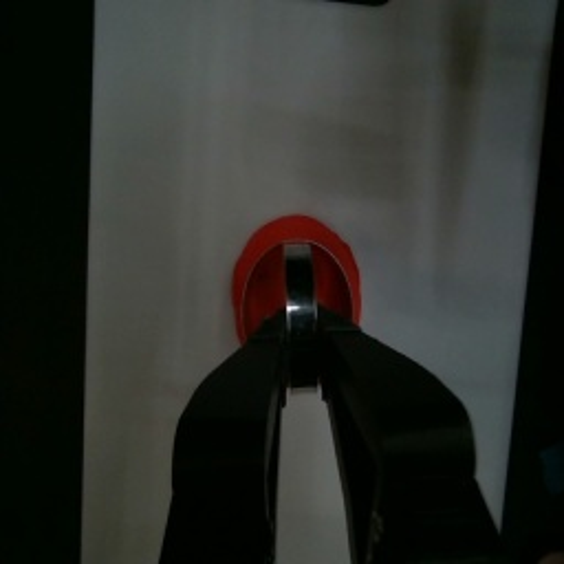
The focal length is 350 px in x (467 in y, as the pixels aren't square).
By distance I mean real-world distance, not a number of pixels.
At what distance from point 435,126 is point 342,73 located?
6.4cm

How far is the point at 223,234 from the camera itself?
22.2 centimetres

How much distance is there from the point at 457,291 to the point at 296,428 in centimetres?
12.4

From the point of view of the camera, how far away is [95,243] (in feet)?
0.735

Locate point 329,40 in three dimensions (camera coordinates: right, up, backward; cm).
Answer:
(3.0, 11.3, -21.4)

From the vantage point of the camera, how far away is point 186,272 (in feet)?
0.734

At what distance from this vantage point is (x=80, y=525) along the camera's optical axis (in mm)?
235

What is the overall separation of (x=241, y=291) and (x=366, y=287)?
0.080 m

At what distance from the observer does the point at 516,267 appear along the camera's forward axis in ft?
0.724

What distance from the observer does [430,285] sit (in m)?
0.222

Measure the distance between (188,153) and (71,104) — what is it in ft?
0.259

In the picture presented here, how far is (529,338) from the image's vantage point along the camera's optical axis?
223mm

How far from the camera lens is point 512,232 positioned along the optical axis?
220mm

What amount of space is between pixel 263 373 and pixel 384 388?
0.101ft

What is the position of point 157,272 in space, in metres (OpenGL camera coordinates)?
(-0.081, 0.005, -0.224)

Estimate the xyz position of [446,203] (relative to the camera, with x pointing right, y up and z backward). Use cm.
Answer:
(10.5, 3.7, -21.9)

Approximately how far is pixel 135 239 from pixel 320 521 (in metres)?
0.187

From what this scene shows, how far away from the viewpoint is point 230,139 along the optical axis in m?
0.219
